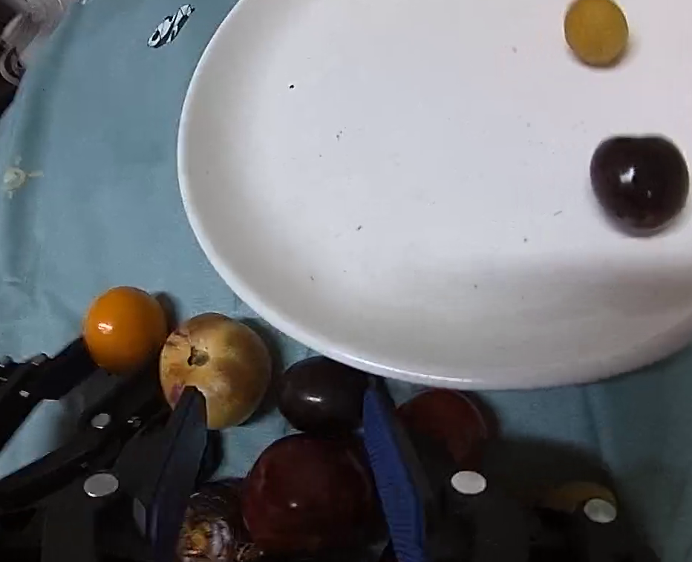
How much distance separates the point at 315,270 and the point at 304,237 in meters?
0.017

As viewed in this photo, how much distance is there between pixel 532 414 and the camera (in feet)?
0.400

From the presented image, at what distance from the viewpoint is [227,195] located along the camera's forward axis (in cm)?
17.1

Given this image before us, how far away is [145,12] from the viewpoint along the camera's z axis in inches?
12.73

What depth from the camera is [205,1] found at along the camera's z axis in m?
0.276

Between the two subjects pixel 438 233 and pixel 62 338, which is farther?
pixel 62 338

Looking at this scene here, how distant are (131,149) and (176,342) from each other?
163 mm

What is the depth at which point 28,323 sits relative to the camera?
24.5 centimetres

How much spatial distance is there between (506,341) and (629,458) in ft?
0.172

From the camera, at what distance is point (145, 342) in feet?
0.561

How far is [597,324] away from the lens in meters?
0.110

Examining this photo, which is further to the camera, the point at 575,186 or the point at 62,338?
the point at 62,338

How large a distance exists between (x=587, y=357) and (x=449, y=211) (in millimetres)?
73

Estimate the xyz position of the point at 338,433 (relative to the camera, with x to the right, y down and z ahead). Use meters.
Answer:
(-0.002, 0.043, 0.125)

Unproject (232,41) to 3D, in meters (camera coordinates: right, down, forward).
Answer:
(-0.053, -0.120, 0.201)

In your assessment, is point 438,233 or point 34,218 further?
point 34,218

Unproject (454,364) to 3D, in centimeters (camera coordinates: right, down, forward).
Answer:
(2.6, 2.0, 10.7)

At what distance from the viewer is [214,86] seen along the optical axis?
0.635 feet

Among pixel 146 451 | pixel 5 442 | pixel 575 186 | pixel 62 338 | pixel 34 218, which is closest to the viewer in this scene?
pixel 146 451

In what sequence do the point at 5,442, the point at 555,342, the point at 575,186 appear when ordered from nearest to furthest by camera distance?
the point at 555,342 < the point at 575,186 < the point at 5,442

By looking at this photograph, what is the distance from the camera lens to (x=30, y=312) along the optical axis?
248mm

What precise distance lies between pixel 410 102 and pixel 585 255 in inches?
3.59

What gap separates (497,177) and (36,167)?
354 millimetres
